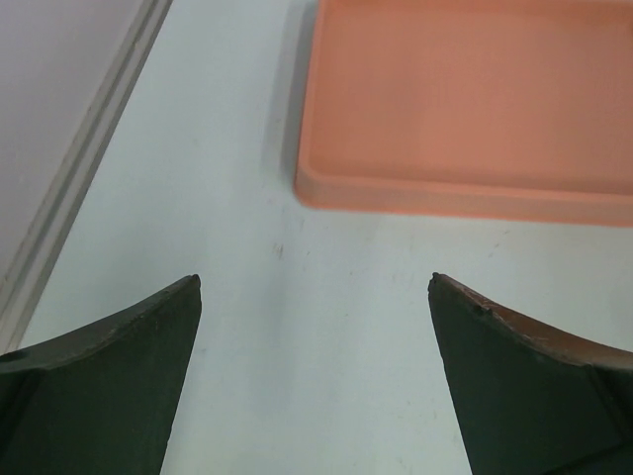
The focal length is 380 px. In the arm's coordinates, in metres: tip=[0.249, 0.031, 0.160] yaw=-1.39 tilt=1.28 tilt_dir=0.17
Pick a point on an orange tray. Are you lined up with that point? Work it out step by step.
Orange tray: pixel (465, 108)
Going straight down, the gripper lands at: (310, 339)
Offset right in the image ≈ 0.139 m
Offset up in the image ≈ 0.196 m
Image right, in the arm's axes = (cos(yaw), sin(yaw)) = (cos(-1.39), sin(-1.39)) = (0.180, -0.984)
Image up, in the arm's axes = (-sin(yaw), cos(yaw)) = (0.984, 0.180)
Move = offset right · image right + offset up · image up = 0.139 · (0.180, -0.984) + 0.196 · (0.984, 0.180) = (0.218, -0.101) m
Target = tip + move = (0.249, 0.031) + (0.218, -0.101) = (0.467, -0.070) m
Distance to move = √(0.218² + (-0.101)²) = 0.240 m
Lined up (within 0.02 m)? 0.240 ≥ 0.02, so no
